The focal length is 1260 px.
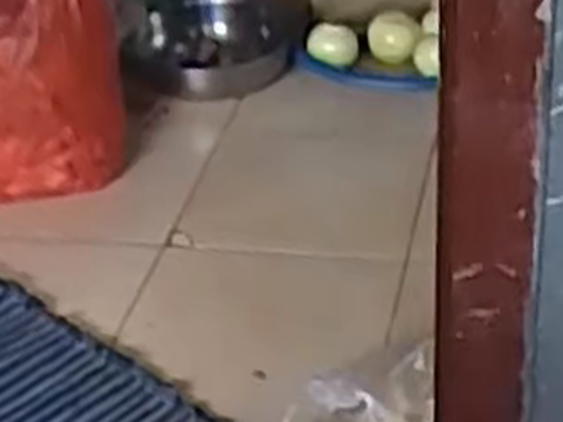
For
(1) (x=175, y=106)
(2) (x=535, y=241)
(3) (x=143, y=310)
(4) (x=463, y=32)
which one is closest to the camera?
(4) (x=463, y=32)

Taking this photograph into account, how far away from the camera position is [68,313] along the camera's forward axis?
4.390 feet

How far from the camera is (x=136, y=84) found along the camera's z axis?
159.6cm

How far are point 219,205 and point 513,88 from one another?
0.898 metres

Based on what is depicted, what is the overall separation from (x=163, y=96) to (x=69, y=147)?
173 mm

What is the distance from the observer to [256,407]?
48.15 inches

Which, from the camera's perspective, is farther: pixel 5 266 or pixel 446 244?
pixel 5 266

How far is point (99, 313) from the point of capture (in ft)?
4.344

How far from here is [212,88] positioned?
1.596m

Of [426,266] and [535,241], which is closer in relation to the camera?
[535,241]

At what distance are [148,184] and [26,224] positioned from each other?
14.7cm

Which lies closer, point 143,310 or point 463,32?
point 463,32

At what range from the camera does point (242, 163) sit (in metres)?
1.504

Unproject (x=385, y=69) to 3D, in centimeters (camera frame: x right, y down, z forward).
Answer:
(13.2, -17.9, 159.8)

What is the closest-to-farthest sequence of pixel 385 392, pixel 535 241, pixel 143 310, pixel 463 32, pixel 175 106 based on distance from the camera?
pixel 463 32
pixel 535 241
pixel 385 392
pixel 143 310
pixel 175 106

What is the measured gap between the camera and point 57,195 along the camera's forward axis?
149.5cm

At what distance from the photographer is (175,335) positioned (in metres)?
1.286

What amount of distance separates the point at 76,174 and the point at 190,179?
13.1 centimetres

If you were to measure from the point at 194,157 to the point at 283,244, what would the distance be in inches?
7.45

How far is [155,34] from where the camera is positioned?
5.488 feet

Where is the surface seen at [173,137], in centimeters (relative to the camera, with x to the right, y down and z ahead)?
(-13.1, -9.0, 155.7)

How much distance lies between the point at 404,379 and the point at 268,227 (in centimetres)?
36.9

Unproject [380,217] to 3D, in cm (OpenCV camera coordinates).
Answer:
(11.0, 0.7, 139.8)
